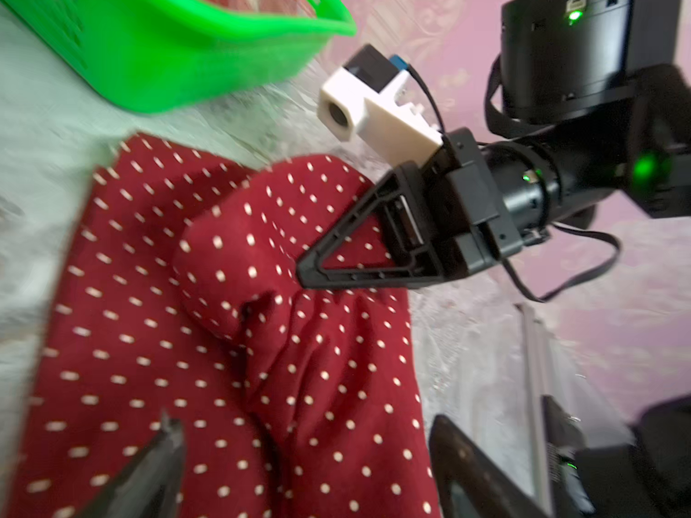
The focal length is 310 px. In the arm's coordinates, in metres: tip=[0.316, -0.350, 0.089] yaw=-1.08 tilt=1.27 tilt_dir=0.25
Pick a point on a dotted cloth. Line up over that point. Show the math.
Dotted cloth: pixel (188, 327)
Spot straight below the gripper: (216, 465)
Error right in the image ≈ -0.026 m
Error up in the image ≈ 0.057 m
Image right, in the arm's axes = (cos(yaw), sin(yaw)) = (cos(-1.08), sin(-1.08)) = (0.471, -0.882)
Image up, in the arm's axes = (-sin(yaw), cos(yaw)) = (0.882, 0.471)
Move = error right × image right + error up × image up = -0.026 × (0.471, -0.882) + 0.057 × (0.882, 0.471) = (0.038, 0.050) m
Goal = tip + move = (0.316, -0.350) + (0.038, 0.050) = (0.354, -0.300) m
Distance to move = √(0.038² + 0.050²) = 0.063 m
Lined up before moving (within 0.02 m)? 0.063 ≥ 0.02, so no
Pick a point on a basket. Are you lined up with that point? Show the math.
Basket: pixel (161, 50)
Spot straight below the gripper: (216, 465)
Error right in the image ≈ -0.094 m
Error up in the image ≈ 0.177 m
Image right, in the arm's axes = (cos(yaw), sin(yaw)) = (cos(-1.08), sin(-1.08)) = (0.471, -0.882)
Image up, in the arm's axes = (-sin(yaw), cos(yaw)) = (0.882, 0.471)
Move = error right × image right + error up × image up = -0.094 × (0.471, -0.882) + 0.177 × (0.882, 0.471) = (0.112, 0.166) m
Goal = tip + move = (0.316, -0.350) + (0.112, 0.166) = (0.428, -0.184) m
Distance to move = √(0.112² + 0.166²) = 0.200 m
Lined up (within 0.02 m)? 0.200 ≥ 0.02, so no
